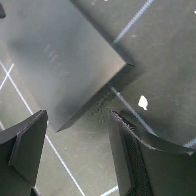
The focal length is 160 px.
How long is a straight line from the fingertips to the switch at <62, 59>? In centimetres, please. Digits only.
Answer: 5.6
